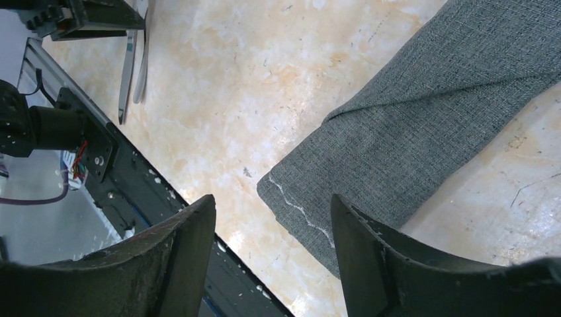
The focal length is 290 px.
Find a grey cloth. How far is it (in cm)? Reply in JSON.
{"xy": [477, 62], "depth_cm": 15.5}
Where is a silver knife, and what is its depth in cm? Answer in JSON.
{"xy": [125, 66], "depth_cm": 39.4}
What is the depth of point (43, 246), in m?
0.53
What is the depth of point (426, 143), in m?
0.18
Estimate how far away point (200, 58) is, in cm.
31.7
